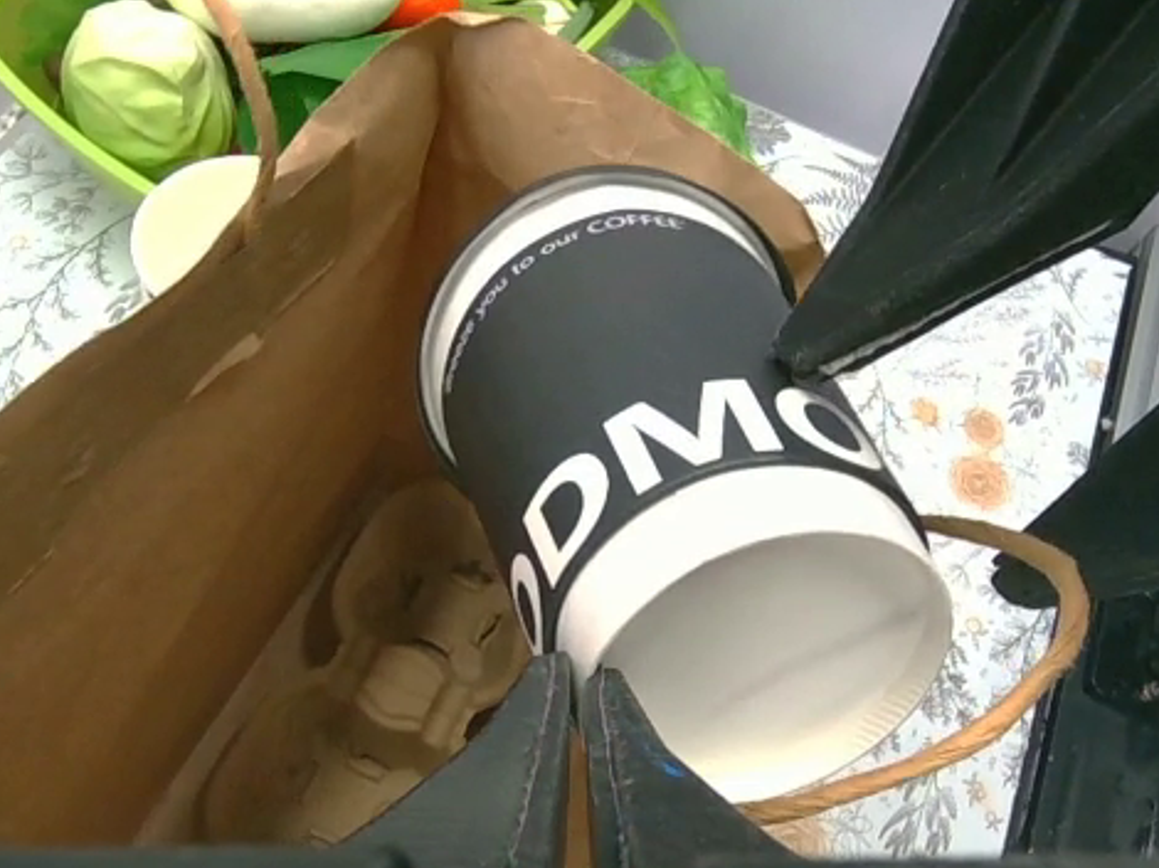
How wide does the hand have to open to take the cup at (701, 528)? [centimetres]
6.2
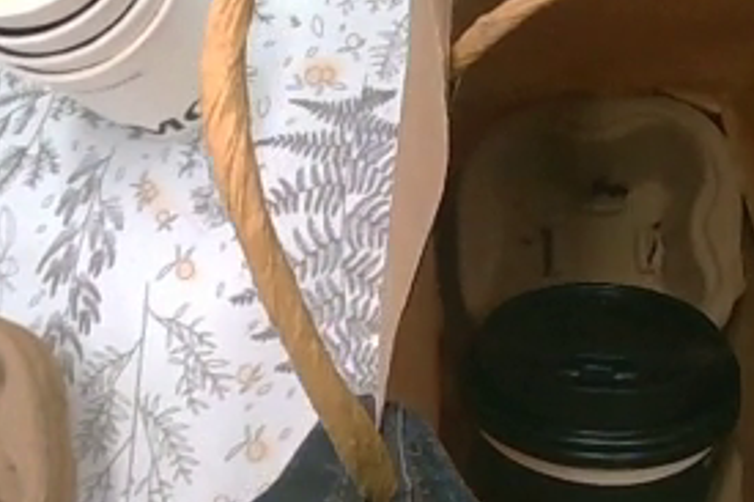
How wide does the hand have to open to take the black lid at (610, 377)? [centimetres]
8.2
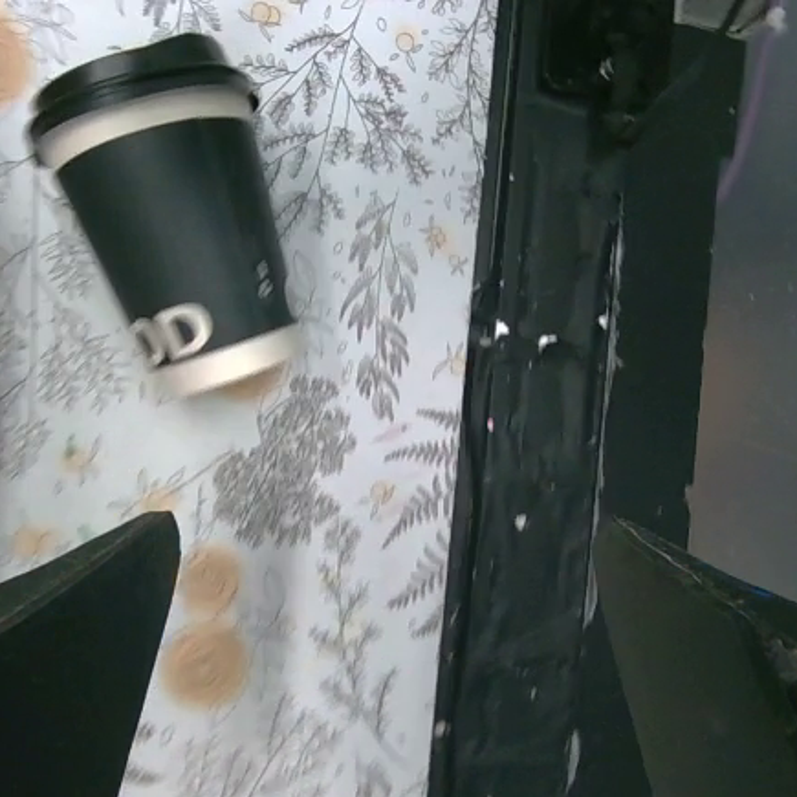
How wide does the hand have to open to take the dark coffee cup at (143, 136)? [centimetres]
6.9
